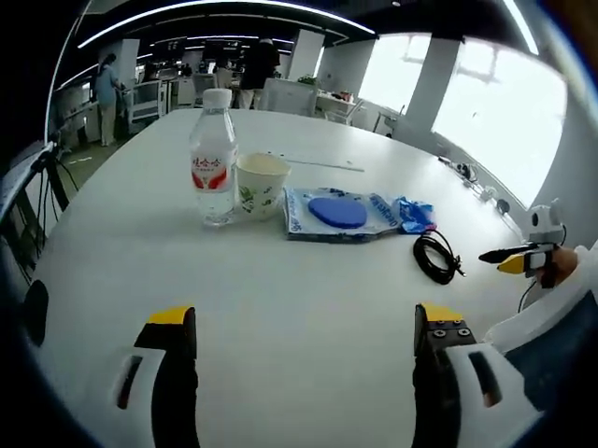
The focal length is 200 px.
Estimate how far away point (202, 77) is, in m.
1.788
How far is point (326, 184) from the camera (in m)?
0.416
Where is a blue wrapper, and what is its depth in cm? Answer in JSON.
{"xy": [414, 215], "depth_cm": 38.9}
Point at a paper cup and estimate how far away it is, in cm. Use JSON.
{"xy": [261, 185], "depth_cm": 24.0}
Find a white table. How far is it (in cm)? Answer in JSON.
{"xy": [281, 299], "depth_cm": 20.5}
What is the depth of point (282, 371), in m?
0.144
